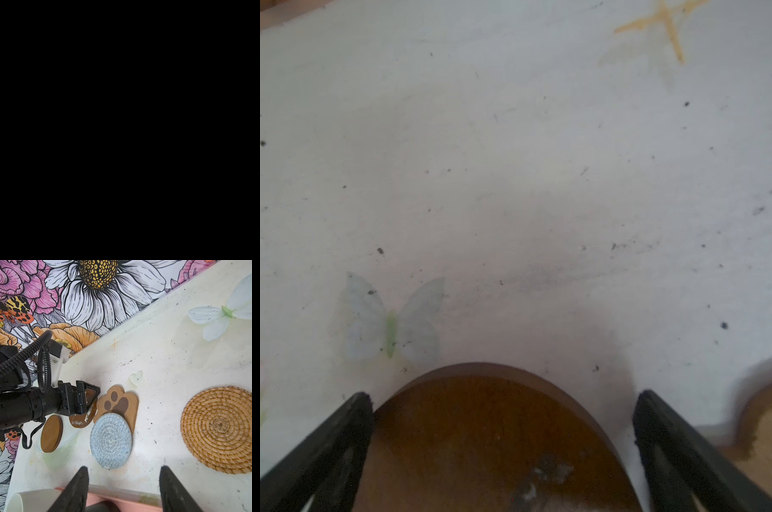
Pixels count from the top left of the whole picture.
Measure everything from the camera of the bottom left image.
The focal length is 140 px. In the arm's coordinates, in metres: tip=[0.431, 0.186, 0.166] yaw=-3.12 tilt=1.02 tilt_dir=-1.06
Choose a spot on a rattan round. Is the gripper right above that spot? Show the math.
Rattan round: pixel (229, 429)
Spot straight below the gripper: (186, 462)
Gap right in the picture ≈ 0.062 m
Gap up in the picture ≈ 0.040 m
Picture right, in the arm's axes = (cos(yaw), sin(yaw)) = (cos(-3.12), sin(-3.12)) = (-1.000, -0.022)
Picture up, in the arm's axes = (-sin(yaw), cos(yaw)) = (0.022, -1.000)
Move = gap right * picture right + gap up * picture up = 0.062 * (-1.000, -0.022) + 0.040 * (0.022, -1.000) = (-0.061, -0.041) m
Target = tip + move = (0.431, 0.186) + (-0.061, -0.041) = (0.370, 0.145) m
Length of the move = sqrt((-0.061)^2 + (-0.041)^2) = 0.073 m
Lined up (within 0.02 m)? 0.073 >= 0.02, so no
